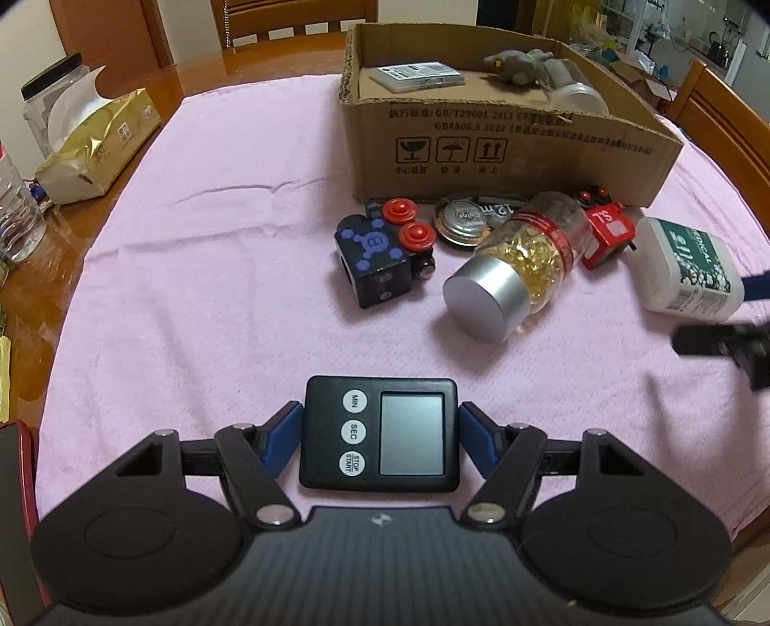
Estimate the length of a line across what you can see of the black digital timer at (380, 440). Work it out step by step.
Actual span ≈ 4.9 cm
Edges: (379, 492), (382, 377)
Apparent span = sqrt((382 - 379)^2 + (492 - 377)^2) = 115 px
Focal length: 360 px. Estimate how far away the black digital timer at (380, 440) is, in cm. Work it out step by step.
Depth = focal length * actual span / apparent span = 360 * 4.9 / 115 = 15.3 cm
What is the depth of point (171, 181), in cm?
25.2
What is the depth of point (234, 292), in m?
0.195
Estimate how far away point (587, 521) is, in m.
0.050
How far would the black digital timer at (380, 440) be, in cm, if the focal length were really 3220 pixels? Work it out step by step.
Depth = focal length * actual span / apparent span = 3220 * 4.9 / 115 = 137.2 cm
